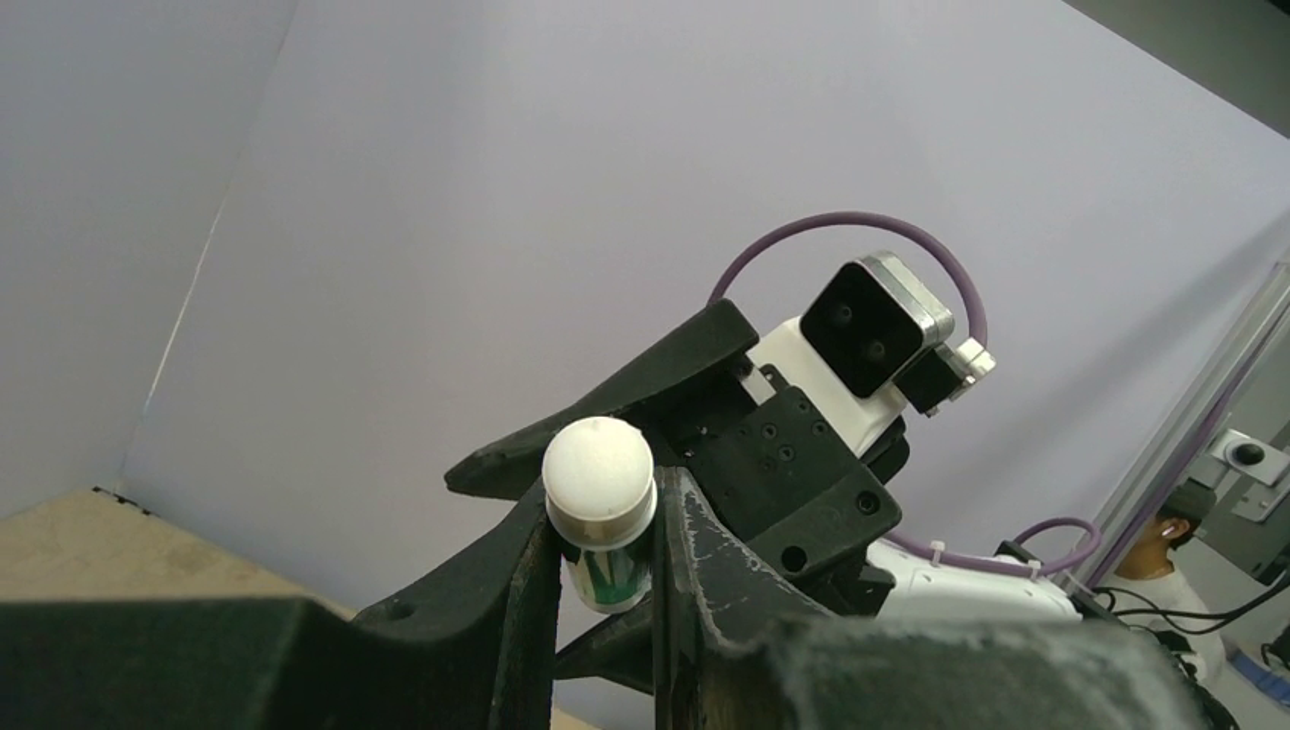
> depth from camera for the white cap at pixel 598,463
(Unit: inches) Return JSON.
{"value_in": 4.1}
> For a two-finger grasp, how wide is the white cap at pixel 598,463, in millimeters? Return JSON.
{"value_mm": 18}
